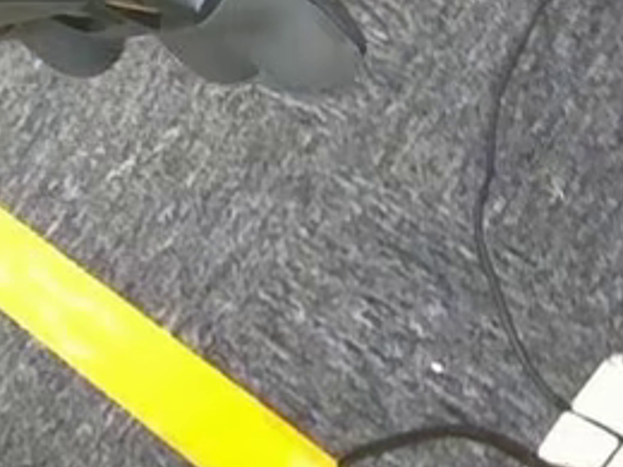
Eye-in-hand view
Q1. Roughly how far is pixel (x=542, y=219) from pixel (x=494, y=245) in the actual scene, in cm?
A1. 3.1 cm

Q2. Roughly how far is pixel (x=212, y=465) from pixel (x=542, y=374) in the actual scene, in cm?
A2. 20.9 cm

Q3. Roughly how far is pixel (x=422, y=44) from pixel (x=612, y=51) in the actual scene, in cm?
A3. 10.9 cm

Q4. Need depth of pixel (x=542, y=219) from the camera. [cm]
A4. 66.0 cm

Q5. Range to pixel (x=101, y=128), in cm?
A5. 73.0 cm

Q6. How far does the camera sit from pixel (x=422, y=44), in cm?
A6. 69.5 cm

